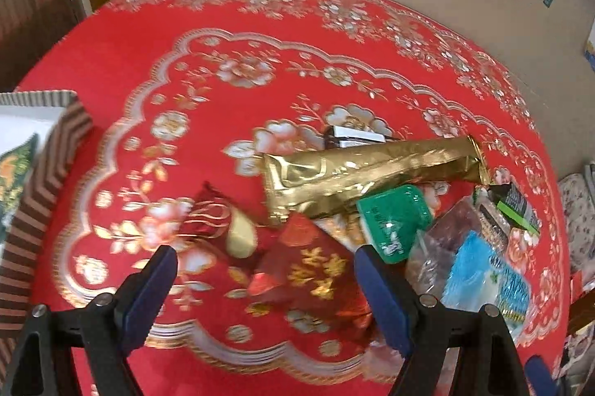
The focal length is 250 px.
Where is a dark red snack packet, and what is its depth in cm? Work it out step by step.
Pixel: (214, 222)
Endpoints: (192, 208), (266, 252)
Apparent size = √((266 − 192)² + (252 − 208)²) = 86 px
True size ≈ 4.6 cm
Depth = focal length × true size ÷ apparent size = 250 × 4.6 ÷ 86 = 13.4 cm
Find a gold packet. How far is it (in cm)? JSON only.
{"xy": [312, 184], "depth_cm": 14.4}
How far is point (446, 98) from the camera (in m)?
0.228
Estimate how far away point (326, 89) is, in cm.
20.3
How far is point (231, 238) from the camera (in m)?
0.127
